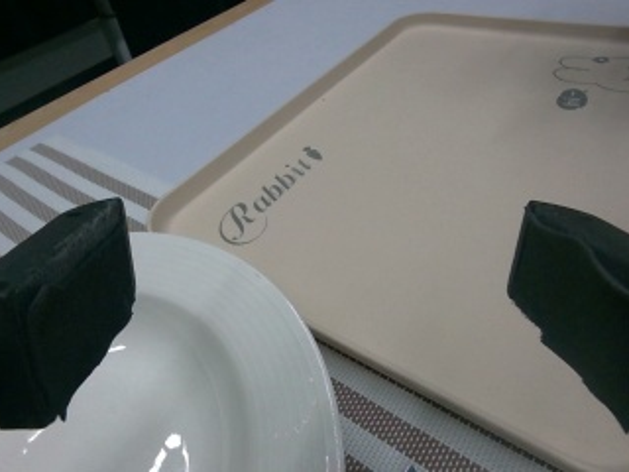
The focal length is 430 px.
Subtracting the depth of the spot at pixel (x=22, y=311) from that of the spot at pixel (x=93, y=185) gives 245 mm.
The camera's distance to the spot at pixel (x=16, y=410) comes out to 62 mm.
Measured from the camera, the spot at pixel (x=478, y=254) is 219 mm away.
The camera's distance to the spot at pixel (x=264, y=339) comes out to 161 mm.
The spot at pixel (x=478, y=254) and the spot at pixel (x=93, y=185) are 262 mm apart.
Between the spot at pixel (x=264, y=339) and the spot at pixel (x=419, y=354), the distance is 67 mm.
